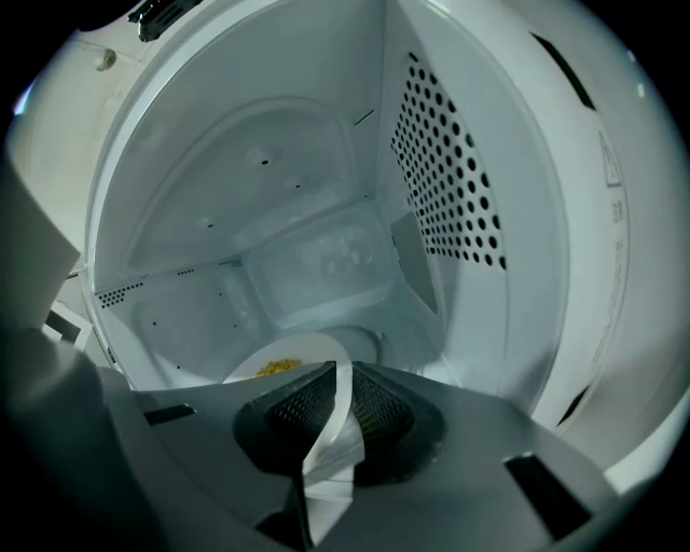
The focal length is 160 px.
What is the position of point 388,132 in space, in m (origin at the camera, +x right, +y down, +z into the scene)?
(0.022, -0.077, 0.066)

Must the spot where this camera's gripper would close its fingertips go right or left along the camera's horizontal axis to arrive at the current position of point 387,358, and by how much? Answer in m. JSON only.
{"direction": "right", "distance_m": 0.048}

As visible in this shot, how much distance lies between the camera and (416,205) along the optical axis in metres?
0.077

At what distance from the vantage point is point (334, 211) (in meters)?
0.245

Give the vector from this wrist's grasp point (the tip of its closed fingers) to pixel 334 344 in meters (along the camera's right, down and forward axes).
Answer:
(-0.002, 0.000, 0.020)

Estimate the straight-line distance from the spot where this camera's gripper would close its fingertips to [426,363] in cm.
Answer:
7.7

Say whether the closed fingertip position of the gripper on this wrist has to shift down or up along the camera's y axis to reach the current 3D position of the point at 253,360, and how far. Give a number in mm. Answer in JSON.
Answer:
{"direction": "down", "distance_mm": 28}

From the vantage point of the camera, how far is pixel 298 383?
75mm

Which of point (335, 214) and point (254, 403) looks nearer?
point (254, 403)

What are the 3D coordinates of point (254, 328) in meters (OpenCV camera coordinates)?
(-0.178, 0.096, 0.290)

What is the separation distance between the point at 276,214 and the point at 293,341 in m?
0.166

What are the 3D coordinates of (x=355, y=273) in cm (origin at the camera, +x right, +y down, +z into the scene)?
(1.7, -1.1, 28.2)

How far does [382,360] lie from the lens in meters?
0.147

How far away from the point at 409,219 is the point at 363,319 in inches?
6.91

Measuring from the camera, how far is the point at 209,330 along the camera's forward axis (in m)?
0.209

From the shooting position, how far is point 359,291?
0.289 metres

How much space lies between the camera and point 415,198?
0.074 m

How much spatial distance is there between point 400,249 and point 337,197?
11.6cm

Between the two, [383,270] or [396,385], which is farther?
[383,270]

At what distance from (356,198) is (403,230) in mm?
128

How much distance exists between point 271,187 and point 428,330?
8.07 inches

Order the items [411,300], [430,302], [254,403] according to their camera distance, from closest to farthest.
[254,403] → [430,302] → [411,300]

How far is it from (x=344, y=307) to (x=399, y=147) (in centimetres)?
26.2

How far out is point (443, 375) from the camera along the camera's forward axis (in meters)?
0.099

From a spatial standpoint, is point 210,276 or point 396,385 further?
point 210,276

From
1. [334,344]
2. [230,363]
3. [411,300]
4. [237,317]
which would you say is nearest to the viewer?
[334,344]

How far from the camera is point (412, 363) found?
126 mm
